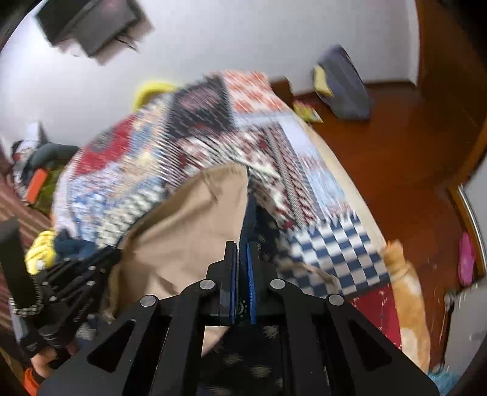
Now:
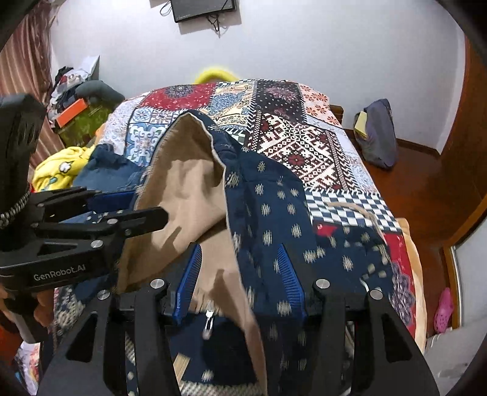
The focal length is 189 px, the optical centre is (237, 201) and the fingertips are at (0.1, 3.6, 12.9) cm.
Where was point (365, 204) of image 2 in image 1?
[331, 246]
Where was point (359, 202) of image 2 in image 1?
[322, 244]
